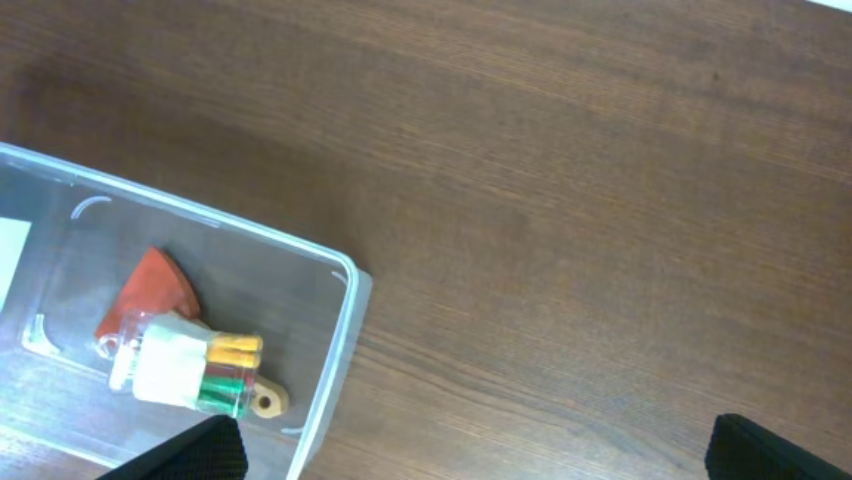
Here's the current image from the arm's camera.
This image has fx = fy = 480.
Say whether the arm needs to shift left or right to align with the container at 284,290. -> Left for the container at 284,290.
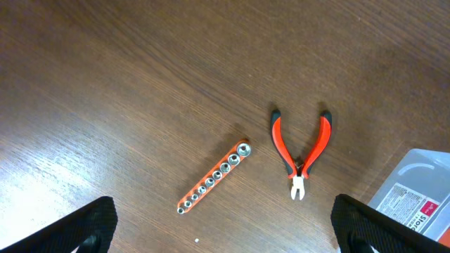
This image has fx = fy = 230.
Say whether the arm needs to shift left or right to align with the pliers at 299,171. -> Right for the pliers at 299,171.
